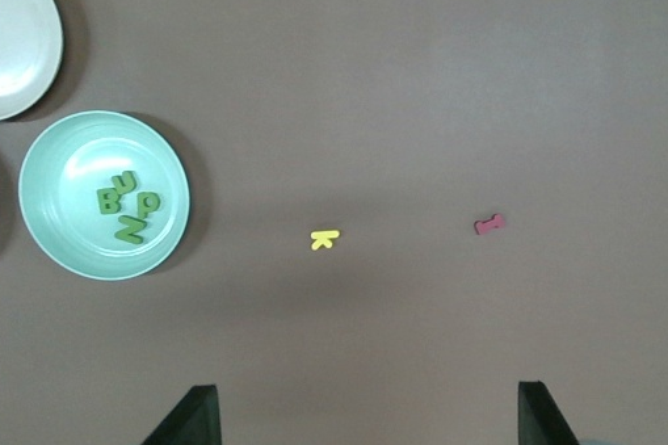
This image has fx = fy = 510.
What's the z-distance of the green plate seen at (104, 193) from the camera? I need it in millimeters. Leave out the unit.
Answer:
604
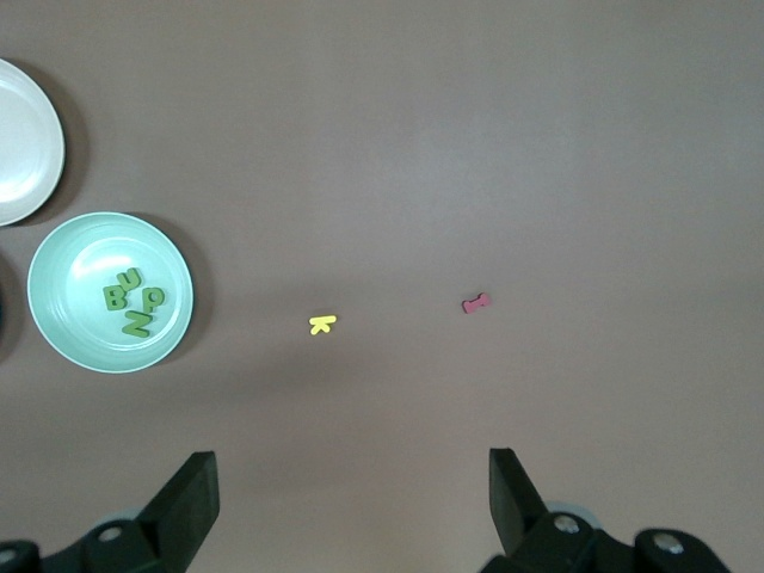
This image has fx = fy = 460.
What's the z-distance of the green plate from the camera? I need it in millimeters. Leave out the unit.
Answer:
577
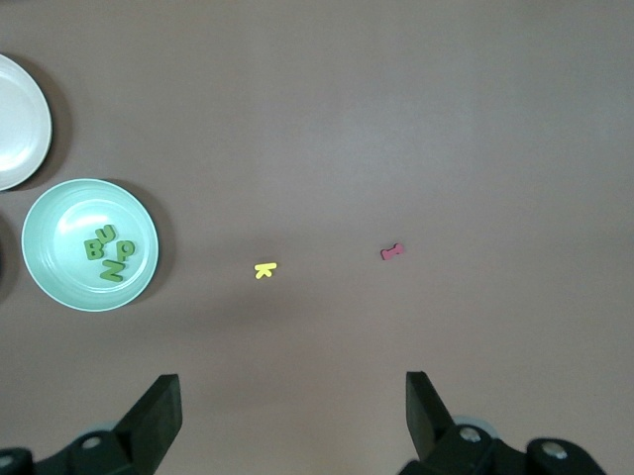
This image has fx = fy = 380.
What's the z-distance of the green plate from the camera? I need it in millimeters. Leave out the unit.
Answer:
579
